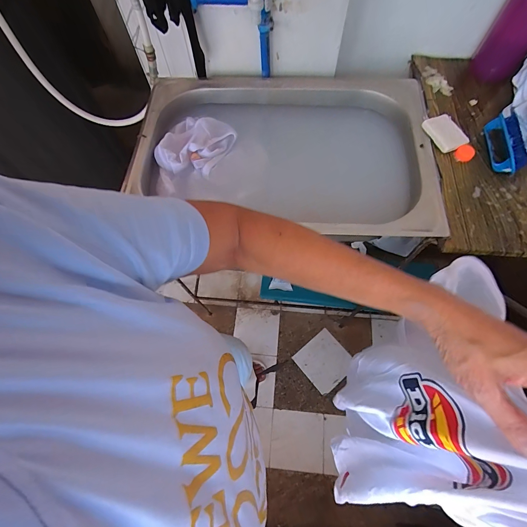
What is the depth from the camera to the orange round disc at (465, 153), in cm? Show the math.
Edges: (453, 153), (475, 153)
Physical span across the line of sight ≈ 4.3 cm
Span in pixels = 475 - 453 = 22 px
Focal length ≈ 290 px
Depth = focal length × physical span / span in pixels = 290 × 4.3 / 22 = 56.7 cm
